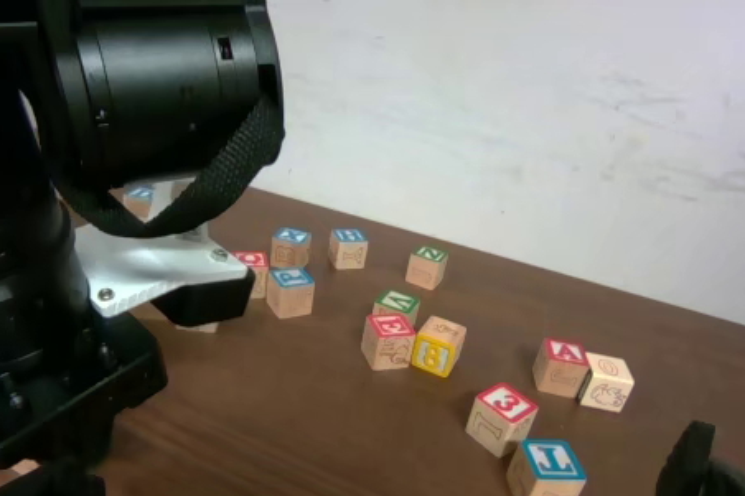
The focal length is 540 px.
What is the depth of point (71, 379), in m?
0.186
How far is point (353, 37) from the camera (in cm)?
57.7
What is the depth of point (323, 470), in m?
0.314
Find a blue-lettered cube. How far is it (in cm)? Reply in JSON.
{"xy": [290, 282], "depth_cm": 43.7}
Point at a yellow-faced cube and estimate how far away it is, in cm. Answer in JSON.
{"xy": [442, 336], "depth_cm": 40.0}
